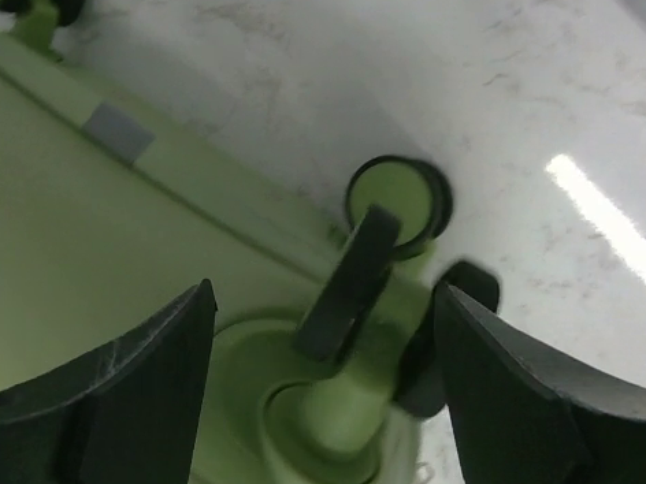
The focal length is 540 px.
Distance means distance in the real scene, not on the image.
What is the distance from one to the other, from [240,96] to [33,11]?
14.4 centimetres

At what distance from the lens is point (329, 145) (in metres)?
0.349

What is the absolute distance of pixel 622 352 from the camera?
324 mm

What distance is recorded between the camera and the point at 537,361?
91mm

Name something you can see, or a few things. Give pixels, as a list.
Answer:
- black-and-green caster wheel (394, 200)

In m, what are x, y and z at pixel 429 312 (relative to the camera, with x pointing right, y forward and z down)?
(0.036, 0.182, 0.024)

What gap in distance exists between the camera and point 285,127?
0.355 metres

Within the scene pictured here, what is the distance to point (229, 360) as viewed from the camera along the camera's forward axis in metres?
0.189

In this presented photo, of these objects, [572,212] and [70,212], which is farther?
[572,212]

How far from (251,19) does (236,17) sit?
11 mm

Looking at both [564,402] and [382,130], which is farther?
[382,130]

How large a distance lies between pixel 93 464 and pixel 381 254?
0.113 m

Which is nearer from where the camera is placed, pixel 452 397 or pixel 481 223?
pixel 452 397

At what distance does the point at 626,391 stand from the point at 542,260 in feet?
0.872

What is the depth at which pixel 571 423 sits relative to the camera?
66 millimetres

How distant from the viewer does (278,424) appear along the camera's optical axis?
18.1 centimetres

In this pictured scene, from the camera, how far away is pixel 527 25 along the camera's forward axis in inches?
11.61

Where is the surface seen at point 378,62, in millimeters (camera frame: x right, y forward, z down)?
(34, 326, -111)
